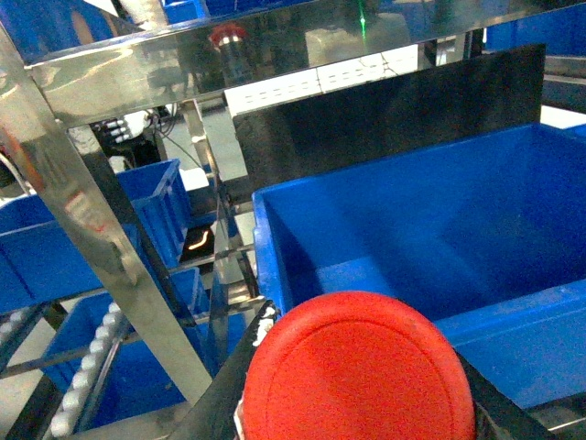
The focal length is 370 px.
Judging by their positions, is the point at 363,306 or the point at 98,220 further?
the point at 98,220

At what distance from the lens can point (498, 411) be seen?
2.40 inches

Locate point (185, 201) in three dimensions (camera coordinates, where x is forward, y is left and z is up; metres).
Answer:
(1.007, 0.316, 0.076)

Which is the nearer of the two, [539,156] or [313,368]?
[313,368]

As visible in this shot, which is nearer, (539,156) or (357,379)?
(357,379)

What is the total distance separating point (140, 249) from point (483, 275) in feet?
1.566

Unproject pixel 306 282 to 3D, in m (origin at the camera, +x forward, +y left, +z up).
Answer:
(0.610, -0.008, -0.089)

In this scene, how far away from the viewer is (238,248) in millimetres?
938

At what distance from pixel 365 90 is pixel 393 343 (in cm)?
52.5

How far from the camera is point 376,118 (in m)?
0.552

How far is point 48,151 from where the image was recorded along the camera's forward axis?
0.734 ft

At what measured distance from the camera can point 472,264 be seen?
57.2 cm

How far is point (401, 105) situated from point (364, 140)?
7.3 centimetres

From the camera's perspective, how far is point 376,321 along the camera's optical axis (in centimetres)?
6.5

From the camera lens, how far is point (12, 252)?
28.30 inches

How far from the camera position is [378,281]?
579 millimetres

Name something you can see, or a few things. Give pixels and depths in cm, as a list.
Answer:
- red button [357,379]: 6.4 cm

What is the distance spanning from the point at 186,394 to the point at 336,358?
1.316 ft
